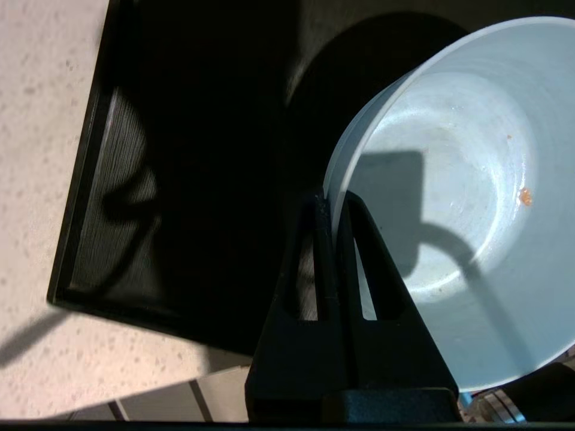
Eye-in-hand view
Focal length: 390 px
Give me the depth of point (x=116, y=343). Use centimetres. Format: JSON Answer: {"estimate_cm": 24.2}
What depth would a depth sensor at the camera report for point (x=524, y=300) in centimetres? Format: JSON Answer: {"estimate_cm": 15.6}
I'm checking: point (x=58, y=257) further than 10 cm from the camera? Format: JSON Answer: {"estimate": true}
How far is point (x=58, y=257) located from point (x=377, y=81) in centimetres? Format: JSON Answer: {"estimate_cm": 18.7}
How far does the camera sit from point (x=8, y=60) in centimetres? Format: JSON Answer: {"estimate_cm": 19.6}
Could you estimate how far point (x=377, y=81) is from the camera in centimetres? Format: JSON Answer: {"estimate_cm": 19.9}
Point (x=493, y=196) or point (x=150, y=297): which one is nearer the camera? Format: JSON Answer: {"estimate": "point (x=493, y=196)"}
